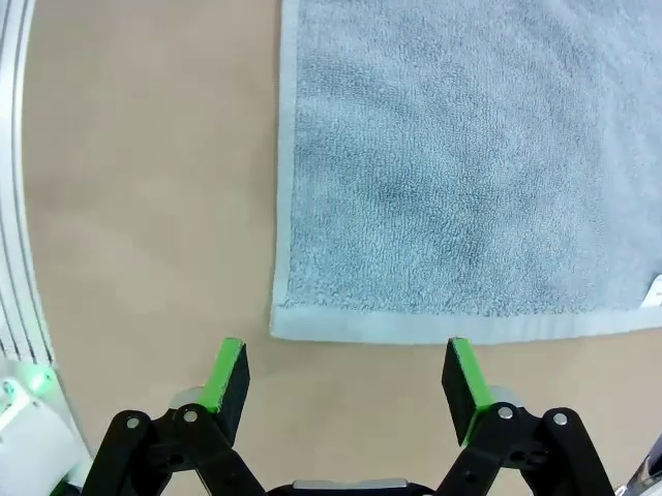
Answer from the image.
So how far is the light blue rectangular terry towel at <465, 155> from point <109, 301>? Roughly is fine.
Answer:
Approximately 200 mm.
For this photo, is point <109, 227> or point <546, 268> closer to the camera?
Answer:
Point <109, 227>.
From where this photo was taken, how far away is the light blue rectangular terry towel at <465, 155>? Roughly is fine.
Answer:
Approximately 169 mm.
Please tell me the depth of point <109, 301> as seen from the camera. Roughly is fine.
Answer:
Approximately 179 mm.
